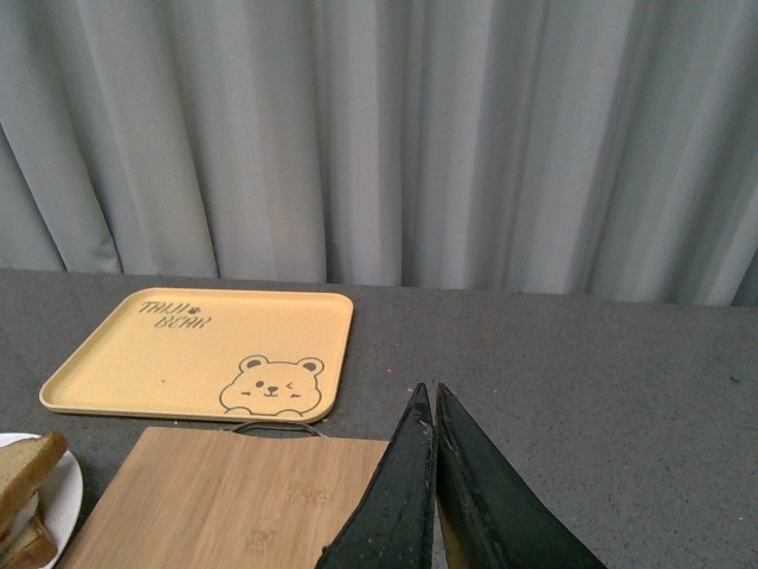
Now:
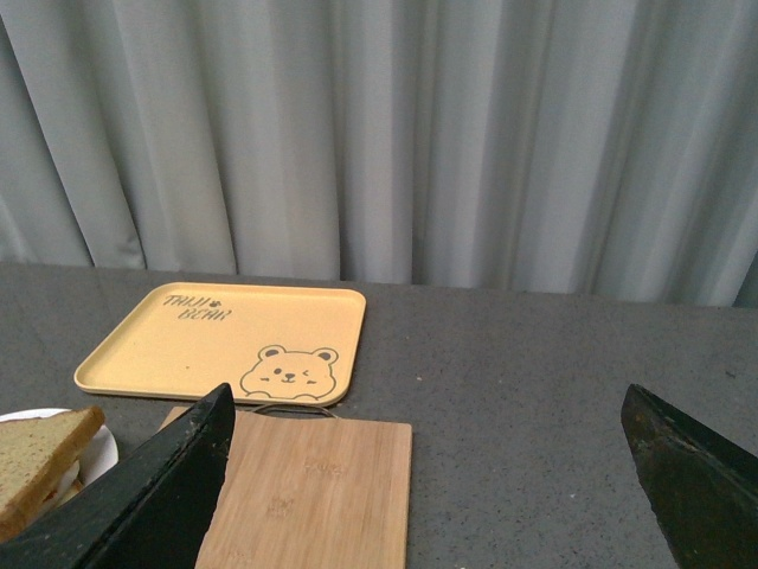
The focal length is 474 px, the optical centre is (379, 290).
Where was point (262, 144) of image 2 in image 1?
[240, 140]
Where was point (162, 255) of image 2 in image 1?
[139, 258]
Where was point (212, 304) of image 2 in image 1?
[191, 310]
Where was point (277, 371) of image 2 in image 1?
[259, 384]
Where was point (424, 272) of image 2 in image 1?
[415, 273]
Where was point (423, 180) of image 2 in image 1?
[412, 177]
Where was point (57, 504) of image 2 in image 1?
[10, 548]
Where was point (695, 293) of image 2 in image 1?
[695, 292]
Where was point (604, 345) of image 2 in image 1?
[603, 350]
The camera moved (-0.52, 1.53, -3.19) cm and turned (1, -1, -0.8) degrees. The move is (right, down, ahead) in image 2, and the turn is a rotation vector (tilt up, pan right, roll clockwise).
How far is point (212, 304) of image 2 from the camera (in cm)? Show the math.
Match in image 1: (191, 310)
Lens distortion: small
Without the rotation = (191, 310) rotated by (-1, 1, 0.8) degrees = (200, 316)
Disparity in x = 200 - 212 = -12 px
Pixels from centre = 200 - 379 = -179 px
Depth = (focal length * move right - pixels from centre * move ahead) / disparity = (474 * (-0.52) - (-179) * (-3.19)) / (-12) = (-246.48 - 571.01) / (-12) = -817.49 / (-12) = 68.1 cm
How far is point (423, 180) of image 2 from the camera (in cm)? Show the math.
Match in image 1: (412, 177)
Lens distortion: small
Without the rotation = (412, 177) rotated by (-1, 1, 0.8) degrees = (422, 186)
Disparity in y = 186 - 180 = 6 px, too small to triangulate
Depth by eye ~ 68.6 cm
